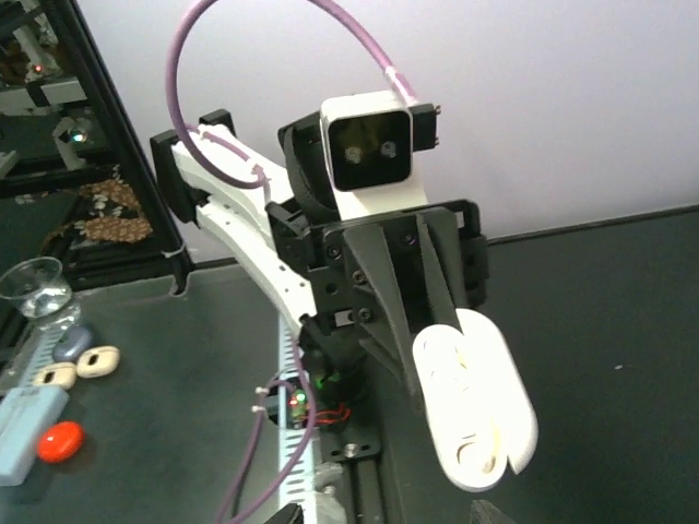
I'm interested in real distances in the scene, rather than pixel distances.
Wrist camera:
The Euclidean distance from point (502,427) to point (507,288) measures 57.6cm.
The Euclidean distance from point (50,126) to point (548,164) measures 118.6cm.
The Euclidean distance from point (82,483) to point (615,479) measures 59.9cm.
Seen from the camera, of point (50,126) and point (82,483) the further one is point (50,126).
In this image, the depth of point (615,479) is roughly 48.2cm.
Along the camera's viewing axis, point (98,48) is 62.2cm out.
